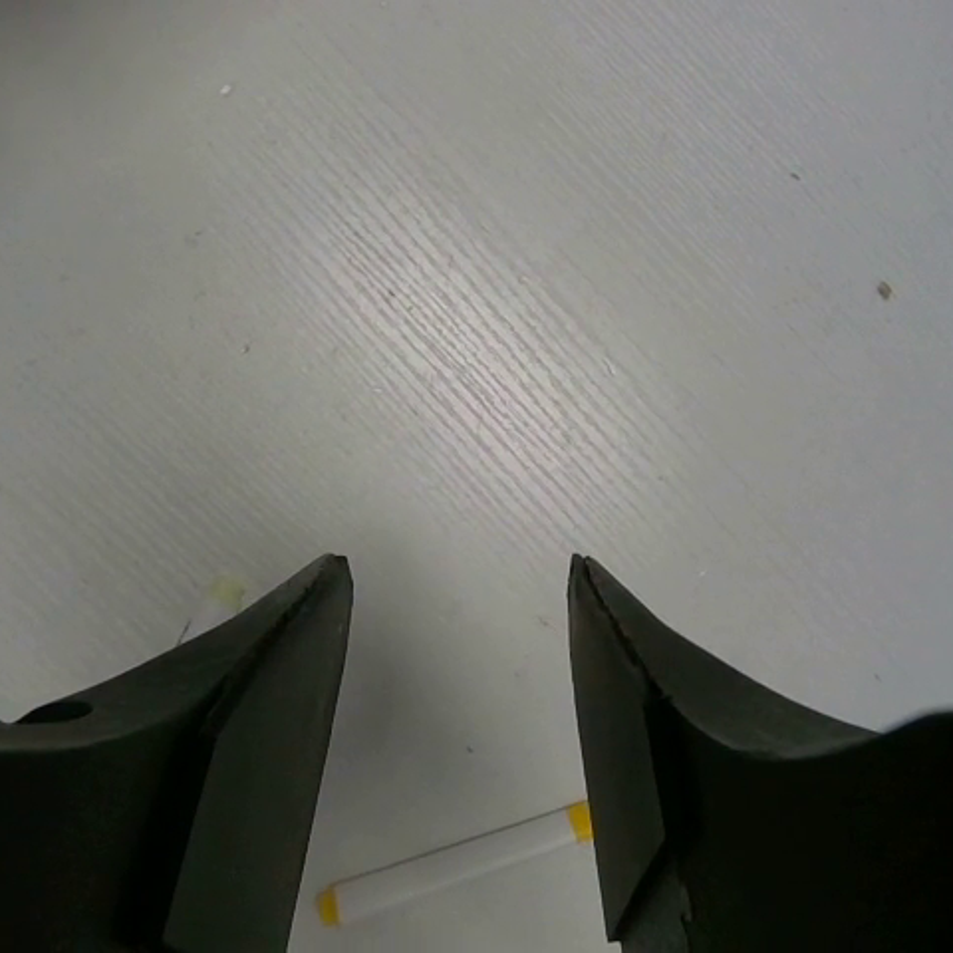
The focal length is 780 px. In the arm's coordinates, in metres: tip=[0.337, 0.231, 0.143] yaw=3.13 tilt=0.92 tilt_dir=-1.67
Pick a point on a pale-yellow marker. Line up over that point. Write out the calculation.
Pale-yellow marker: at (356, 898)
Spot straight below the gripper: (433, 546)
Error right in the picture ~ -0.027 m
Error up in the picture ~ -0.124 m
Picture right, in the arm's axes = (cos(yaw), sin(yaw)) = (cos(3.13), sin(3.13)) = (-1.000, 0.012)
Picture up, in the arm's axes = (-sin(yaw), cos(yaw)) = (-0.012, -1.000)
Move = error right * picture right + error up * picture up = -0.027 * (-1.000, 0.012) + (-0.124) * (-0.012, -1.000) = (0.028, 0.124) m
New position = tip + move = (0.337, 0.231) + (0.028, 0.124) = (0.365, 0.355) m
Distance to move = sqrt(0.028**2 + 0.124**2) = 0.127 m
Already lined up (within 0.02 m)? 0.127 >= 0.02, so no
